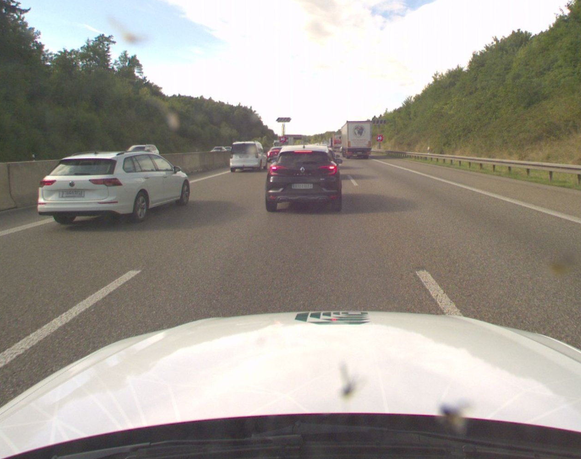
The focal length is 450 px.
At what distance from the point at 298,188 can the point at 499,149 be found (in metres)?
24.8

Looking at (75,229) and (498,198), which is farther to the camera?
(498,198)

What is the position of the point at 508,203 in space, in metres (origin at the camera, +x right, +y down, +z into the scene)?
(5.40, -0.63, 10.68)

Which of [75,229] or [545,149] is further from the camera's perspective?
[545,149]

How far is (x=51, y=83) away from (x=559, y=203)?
71.1 meters

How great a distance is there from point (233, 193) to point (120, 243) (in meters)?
7.48

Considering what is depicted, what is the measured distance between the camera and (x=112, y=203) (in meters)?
8.54

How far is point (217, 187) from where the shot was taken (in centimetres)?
1679

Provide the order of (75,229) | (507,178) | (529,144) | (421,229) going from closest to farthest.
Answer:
(421,229) < (75,229) < (507,178) < (529,144)

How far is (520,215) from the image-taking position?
29.7ft

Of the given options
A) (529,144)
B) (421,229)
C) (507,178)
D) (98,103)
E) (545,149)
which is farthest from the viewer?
(98,103)

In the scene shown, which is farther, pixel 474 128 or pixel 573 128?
pixel 474 128

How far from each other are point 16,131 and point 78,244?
1759 inches

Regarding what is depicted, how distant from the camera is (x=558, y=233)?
7.22 meters

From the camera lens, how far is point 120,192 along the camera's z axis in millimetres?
8646

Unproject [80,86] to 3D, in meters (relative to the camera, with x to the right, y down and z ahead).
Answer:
(-33.35, -22.77, 71.09)

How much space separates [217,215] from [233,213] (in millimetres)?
442

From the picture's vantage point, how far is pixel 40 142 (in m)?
46.2

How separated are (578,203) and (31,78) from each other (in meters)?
65.9

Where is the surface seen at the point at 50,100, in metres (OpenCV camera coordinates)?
(-32.73, -17.69, 61.79)

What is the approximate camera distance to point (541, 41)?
47.9 metres

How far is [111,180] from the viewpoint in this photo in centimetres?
850

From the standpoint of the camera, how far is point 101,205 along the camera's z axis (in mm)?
8448
